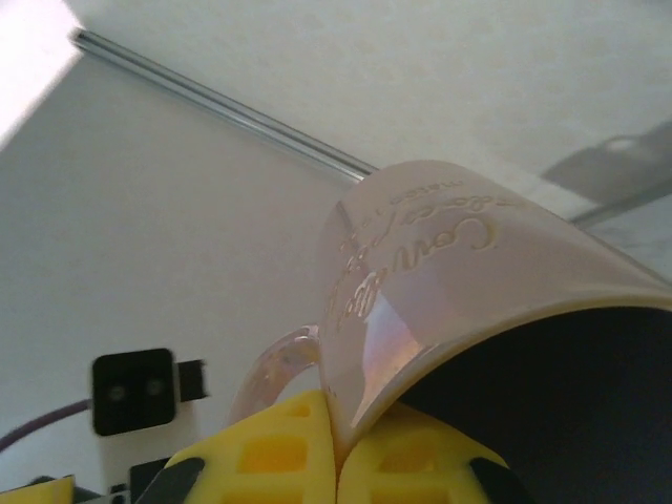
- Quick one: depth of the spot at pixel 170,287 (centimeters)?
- That's 70.4 cm.
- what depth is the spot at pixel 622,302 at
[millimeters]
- The camera is 64 mm from the spot at pixel 622,302.
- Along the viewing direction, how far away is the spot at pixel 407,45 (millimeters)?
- 491 mm from the camera.
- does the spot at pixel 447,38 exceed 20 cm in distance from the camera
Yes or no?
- yes
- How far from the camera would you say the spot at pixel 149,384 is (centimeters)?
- Maybe 22.0 cm.
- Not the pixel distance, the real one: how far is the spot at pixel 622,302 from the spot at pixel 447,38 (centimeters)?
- Close to 47.4 cm.
